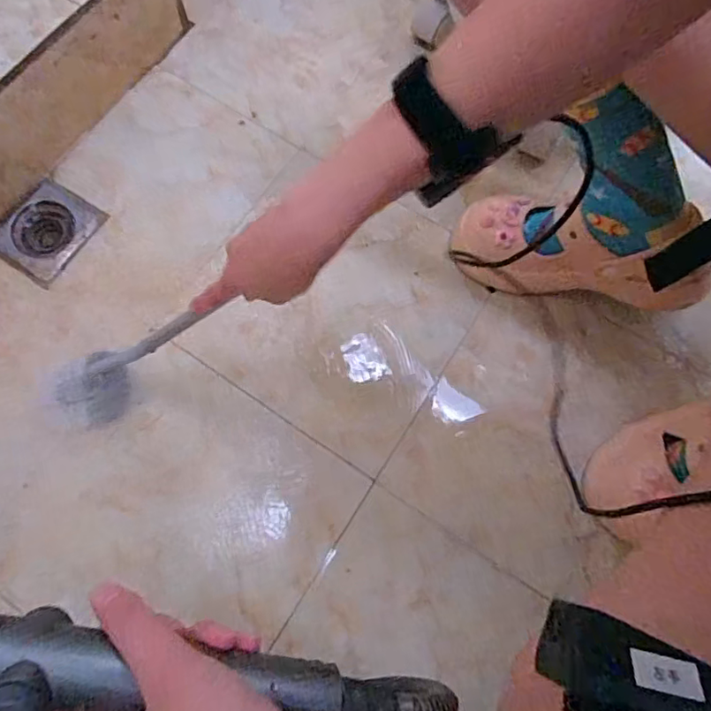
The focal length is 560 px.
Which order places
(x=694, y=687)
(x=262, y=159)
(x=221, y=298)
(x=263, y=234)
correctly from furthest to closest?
(x=262, y=159)
(x=221, y=298)
(x=263, y=234)
(x=694, y=687)

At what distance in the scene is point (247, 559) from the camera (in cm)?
56.0

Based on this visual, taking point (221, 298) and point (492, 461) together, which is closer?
point (221, 298)

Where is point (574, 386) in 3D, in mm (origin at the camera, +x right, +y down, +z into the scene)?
(229, 32, 628)

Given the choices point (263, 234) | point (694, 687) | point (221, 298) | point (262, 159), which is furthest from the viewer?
point (262, 159)

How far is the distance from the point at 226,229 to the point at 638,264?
44.9 cm

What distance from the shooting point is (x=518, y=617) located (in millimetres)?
539

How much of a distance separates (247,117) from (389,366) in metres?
0.378

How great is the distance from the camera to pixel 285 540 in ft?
1.874

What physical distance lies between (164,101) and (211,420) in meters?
0.428

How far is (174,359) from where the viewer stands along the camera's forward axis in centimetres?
60.7

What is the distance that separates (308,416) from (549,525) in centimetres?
26.1

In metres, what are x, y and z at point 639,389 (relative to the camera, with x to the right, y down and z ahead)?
(0.292, 0.035, 0.622)

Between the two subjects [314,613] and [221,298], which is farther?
[314,613]

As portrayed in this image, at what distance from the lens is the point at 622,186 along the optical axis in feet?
1.740

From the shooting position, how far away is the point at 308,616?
541 millimetres

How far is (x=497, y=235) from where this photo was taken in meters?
0.628

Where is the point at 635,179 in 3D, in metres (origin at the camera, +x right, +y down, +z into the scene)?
(0.246, -0.158, 0.522)

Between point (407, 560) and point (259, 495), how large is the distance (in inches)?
6.39

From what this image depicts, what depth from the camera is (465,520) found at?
0.584m

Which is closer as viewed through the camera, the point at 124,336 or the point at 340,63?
the point at 124,336

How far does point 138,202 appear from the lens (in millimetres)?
663

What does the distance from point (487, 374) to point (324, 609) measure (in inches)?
11.67
